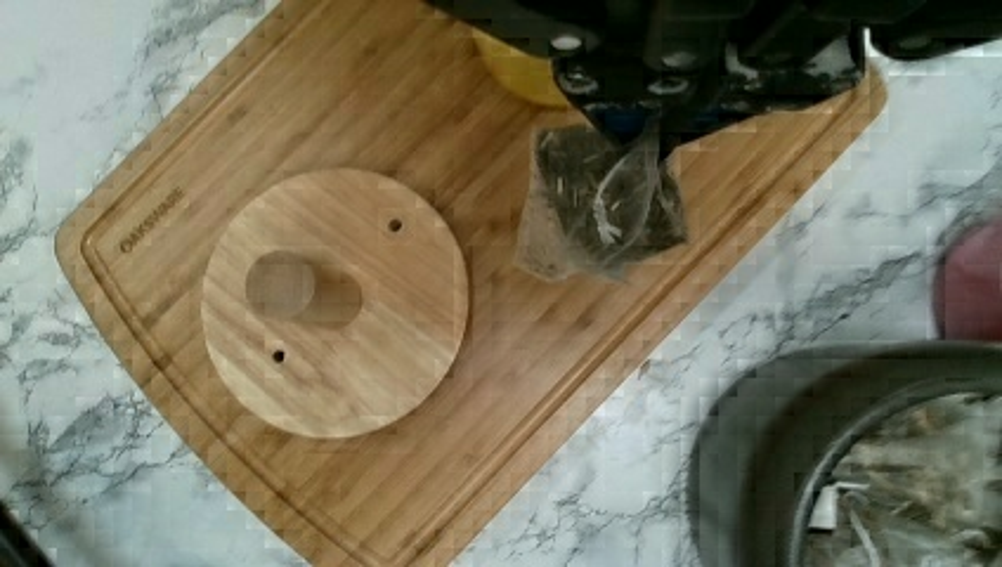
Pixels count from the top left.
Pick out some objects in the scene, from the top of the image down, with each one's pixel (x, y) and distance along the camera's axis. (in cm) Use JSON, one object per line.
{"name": "wooden cutting board", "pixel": [398, 88], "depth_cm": 42.1}
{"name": "pink object", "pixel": [967, 284], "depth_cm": 38.6}
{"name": "round wooden lid", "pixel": [334, 303], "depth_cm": 34.2}

